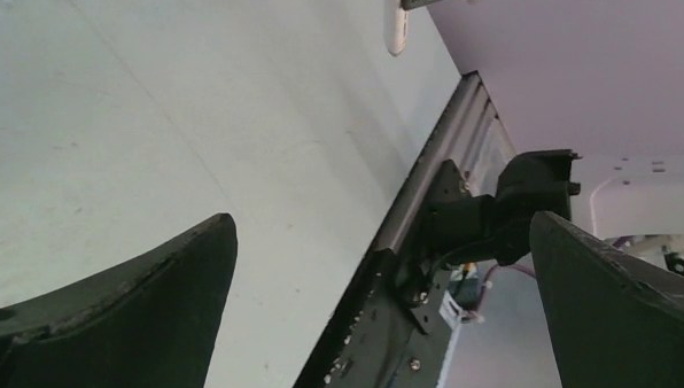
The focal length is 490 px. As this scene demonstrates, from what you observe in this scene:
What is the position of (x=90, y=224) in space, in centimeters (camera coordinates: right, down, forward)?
(-12.2, 1.4, 25.4)

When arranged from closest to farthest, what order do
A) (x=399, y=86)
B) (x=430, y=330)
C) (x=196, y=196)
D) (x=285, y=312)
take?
(x=196, y=196)
(x=285, y=312)
(x=430, y=330)
(x=399, y=86)

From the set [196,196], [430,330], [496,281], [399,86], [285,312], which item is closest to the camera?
[196,196]

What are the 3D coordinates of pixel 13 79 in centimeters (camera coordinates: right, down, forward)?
(-15.2, -5.4, 24.1)

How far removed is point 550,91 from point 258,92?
48.5cm

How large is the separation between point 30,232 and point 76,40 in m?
0.102

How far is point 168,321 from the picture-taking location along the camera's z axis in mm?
108

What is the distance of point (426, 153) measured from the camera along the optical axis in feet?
1.771

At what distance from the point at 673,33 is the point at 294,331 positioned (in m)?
0.581

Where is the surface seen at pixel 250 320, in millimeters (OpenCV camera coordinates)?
(-55, 77, 315)

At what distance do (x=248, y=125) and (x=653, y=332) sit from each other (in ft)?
0.988

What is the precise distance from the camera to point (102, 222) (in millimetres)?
260

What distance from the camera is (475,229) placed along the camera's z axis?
0.440m

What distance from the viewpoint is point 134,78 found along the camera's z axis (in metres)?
0.288

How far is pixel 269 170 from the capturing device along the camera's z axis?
0.353 metres

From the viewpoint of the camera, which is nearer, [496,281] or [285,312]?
[285,312]

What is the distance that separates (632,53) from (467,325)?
415 millimetres

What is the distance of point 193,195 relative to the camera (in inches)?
11.90

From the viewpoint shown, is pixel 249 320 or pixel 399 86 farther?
pixel 399 86

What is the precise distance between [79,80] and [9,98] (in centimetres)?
3.4

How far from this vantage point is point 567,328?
0.376 feet

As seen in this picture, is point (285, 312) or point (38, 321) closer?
point (38, 321)

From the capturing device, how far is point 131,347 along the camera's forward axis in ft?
0.309
